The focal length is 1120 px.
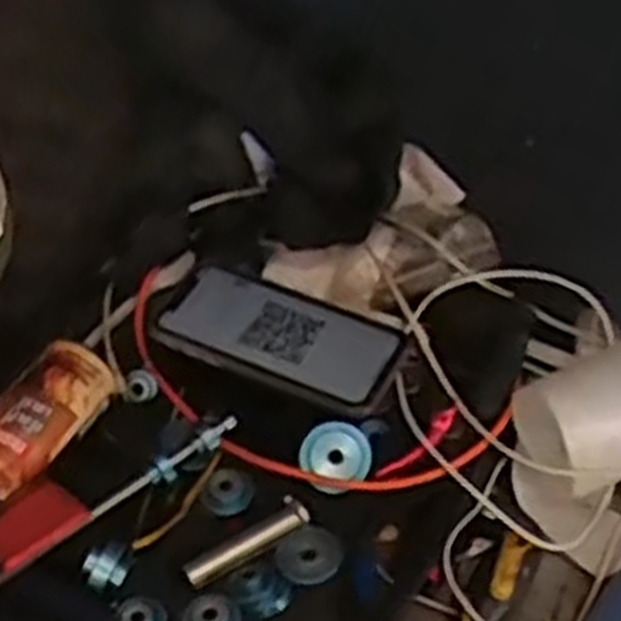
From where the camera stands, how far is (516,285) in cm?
74.8

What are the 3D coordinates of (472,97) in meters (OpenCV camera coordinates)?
(0.105, -0.137, 0.764)

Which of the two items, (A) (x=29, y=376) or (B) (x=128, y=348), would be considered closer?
(A) (x=29, y=376)

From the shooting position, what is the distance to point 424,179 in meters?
0.77

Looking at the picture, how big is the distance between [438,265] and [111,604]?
303 millimetres

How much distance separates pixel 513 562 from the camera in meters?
0.65

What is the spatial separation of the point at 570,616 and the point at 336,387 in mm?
203

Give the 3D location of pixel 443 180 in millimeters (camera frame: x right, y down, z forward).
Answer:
(86, -83, 762)

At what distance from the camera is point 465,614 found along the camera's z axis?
2.116ft

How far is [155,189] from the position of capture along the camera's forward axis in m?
0.70

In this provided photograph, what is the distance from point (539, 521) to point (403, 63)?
1.044ft

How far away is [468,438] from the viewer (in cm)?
67.1

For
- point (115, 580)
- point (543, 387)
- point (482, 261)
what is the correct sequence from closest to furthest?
point (115, 580) < point (543, 387) < point (482, 261)

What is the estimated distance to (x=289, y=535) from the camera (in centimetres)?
62.5

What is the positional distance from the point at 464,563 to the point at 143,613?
22.1cm

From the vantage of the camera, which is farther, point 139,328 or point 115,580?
point 139,328

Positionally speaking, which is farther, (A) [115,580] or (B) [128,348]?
(B) [128,348]

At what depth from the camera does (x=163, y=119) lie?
0.69m

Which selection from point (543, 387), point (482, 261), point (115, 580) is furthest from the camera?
point (482, 261)

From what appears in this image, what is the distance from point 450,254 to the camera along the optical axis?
73.8cm

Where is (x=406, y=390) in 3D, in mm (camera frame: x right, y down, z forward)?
(60, 51, 708)

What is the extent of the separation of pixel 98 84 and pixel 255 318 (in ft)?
0.55

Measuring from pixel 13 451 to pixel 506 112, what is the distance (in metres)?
0.39
